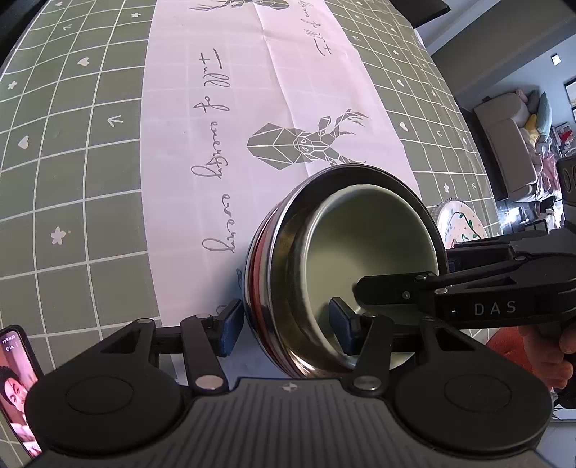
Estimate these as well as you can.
Q: If I'm looking through this camera, how far away is the surface at (x=91, y=217)? Reply in plain English.
A: Close to 16.2 centimetres.
Q: How far is the surface at (x=99, y=79) from where the picture was taken? Reply in plain English.
A: The depth is 18.0 centimetres.
Q: Need depth of the surface at (x=472, y=207) from the camera. Reply in plain English.
A: Estimated at 36.3 centimetres.
Q: Between the surface at (x=301, y=267) and the surface at (x=453, y=219), which is further from where the shot was taken? Reply in plain English.
A: The surface at (x=453, y=219), it's more distant.
Q: The surface at (x=360, y=173): less than 30 centimetres from camera? (Y/N)
A: Y
Q: How far off is the surface at (x=301, y=267) from the surface at (x=393, y=133)? Reply in plain English.
A: Roughly 28.7 centimetres in a straight line.
Q: Depth of the surface at (x=393, y=133) from the viewer? Reply in plain English.
A: The surface at (x=393, y=133) sits about 31.3 centimetres away.
